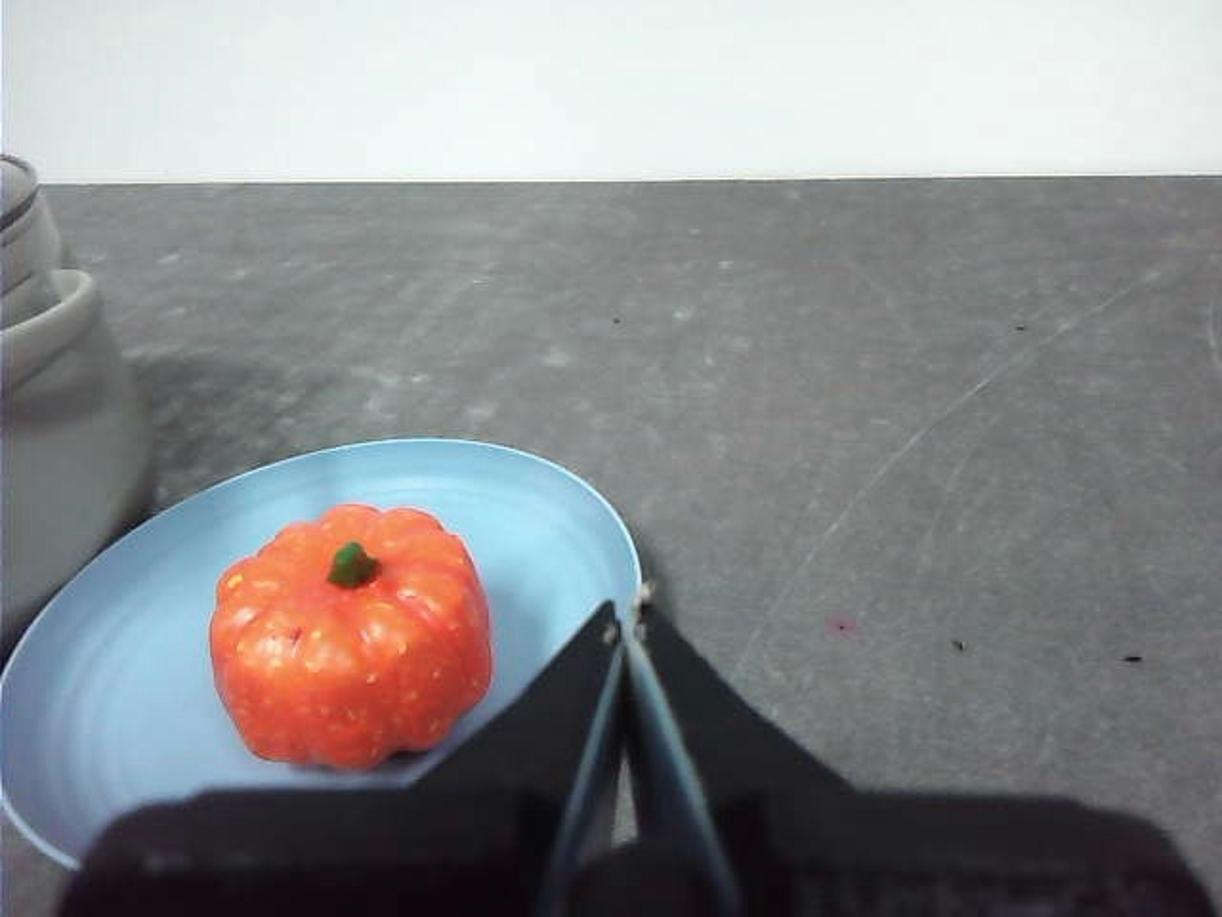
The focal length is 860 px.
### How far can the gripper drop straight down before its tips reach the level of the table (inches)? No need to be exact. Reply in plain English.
The drop is 5 in.

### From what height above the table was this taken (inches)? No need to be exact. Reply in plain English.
The camera is at 9 in.

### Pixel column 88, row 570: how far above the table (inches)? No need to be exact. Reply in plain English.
It's 1 in up.

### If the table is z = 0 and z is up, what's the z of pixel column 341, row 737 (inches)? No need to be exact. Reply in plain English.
It's 1 in up.

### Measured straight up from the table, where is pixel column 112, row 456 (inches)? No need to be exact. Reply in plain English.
Its height is 2 in.

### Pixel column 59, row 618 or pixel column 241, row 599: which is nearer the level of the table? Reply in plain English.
It's pixel column 59, row 618.

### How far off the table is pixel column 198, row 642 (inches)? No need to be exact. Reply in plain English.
It's 0 in up.

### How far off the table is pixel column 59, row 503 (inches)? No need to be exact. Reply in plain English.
Its height is 2 in.

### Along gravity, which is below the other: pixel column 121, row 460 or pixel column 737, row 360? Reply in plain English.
Pixel column 737, row 360 is lower.

